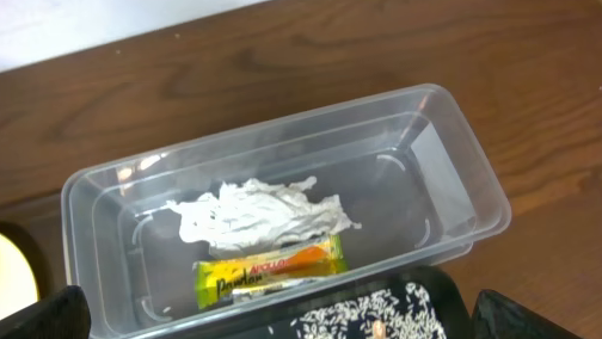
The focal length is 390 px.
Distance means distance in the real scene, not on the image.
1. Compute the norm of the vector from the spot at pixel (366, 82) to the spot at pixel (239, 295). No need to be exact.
282mm.
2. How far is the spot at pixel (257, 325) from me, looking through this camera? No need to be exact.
344mm.
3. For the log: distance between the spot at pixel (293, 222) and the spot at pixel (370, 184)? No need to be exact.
96mm.
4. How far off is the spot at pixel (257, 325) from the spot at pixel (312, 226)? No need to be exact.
103mm.
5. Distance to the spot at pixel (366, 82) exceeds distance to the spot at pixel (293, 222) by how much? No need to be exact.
104mm.
